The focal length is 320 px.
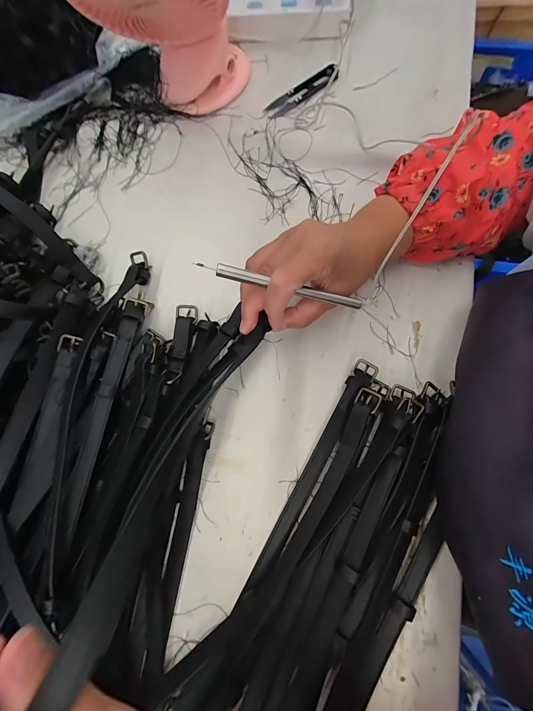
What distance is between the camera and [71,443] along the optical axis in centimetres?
27.4

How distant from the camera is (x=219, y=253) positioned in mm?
350

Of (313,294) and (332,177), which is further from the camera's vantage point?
(332,177)

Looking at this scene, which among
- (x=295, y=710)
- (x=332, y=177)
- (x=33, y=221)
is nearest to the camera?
(x=295, y=710)

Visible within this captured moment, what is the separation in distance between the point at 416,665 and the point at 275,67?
625 mm

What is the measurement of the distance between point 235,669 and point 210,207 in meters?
0.434

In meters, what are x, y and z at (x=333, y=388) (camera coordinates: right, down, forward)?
(0.067, 0.032, 0.311)

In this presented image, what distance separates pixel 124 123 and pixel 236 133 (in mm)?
130

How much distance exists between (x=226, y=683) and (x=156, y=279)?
0.368 meters

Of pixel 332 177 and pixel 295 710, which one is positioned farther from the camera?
pixel 332 177

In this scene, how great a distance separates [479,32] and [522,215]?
90.2 centimetres

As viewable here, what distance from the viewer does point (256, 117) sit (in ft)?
1.212

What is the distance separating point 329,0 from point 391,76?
0.105 m

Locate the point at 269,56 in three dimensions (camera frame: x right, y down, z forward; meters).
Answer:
(0.005, -0.364, 0.386)

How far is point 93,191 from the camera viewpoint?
1.223 ft

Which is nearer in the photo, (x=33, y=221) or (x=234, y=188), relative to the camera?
(x=33, y=221)

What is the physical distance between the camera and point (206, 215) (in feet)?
1.178

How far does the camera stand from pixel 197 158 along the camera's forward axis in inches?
14.29

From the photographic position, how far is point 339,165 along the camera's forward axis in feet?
1.162

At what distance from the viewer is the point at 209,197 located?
360 millimetres

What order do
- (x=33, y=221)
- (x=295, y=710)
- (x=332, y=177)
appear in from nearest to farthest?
(x=295, y=710) < (x=33, y=221) < (x=332, y=177)

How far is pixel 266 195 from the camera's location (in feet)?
1.178

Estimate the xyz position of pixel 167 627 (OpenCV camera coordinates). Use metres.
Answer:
(-0.085, 0.235, 0.277)
